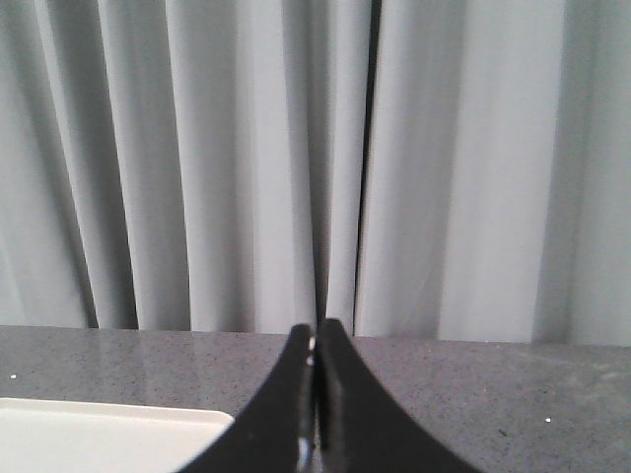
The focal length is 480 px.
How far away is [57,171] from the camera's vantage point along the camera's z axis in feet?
2.345

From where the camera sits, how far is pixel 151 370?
0.610m

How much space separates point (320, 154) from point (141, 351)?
36.0 cm

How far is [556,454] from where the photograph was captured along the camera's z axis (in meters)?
0.437

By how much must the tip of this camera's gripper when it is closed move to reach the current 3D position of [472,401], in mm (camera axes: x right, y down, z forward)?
(168, 156, 405)

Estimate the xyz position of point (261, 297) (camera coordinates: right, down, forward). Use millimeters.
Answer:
(-74, 105, 708)

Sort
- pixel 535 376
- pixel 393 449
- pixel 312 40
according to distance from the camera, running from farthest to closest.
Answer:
pixel 312 40, pixel 535 376, pixel 393 449

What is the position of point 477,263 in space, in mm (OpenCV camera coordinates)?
(225, 52, 662)

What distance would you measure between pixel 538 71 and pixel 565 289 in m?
0.287

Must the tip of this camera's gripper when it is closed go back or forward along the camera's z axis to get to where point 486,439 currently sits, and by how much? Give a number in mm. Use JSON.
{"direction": "forward", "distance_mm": 345}

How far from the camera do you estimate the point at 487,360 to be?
1.982 ft

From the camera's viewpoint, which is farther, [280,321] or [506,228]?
[280,321]

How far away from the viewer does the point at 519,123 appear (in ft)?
1.949

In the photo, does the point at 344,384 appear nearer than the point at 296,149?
Yes

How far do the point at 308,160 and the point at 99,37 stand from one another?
0.334 metres

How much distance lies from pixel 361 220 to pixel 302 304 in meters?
0.145

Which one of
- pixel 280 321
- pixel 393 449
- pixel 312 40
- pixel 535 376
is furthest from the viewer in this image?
pixel 280 321

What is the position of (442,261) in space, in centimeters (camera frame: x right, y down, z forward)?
(18.3, 5.1, 68.5)

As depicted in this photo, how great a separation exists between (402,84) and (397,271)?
0.245 m

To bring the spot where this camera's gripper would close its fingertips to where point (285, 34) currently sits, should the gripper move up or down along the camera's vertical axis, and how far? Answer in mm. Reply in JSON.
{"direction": "up", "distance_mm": 264}

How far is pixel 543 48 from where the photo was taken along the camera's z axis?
1.848 feet

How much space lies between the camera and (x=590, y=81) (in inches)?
23.07

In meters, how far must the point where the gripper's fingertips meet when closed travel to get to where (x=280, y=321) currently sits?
0.597

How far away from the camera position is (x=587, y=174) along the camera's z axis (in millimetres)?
619

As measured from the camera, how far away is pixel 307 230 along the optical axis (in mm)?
666

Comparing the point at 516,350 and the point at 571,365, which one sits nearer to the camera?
the point at 571,365
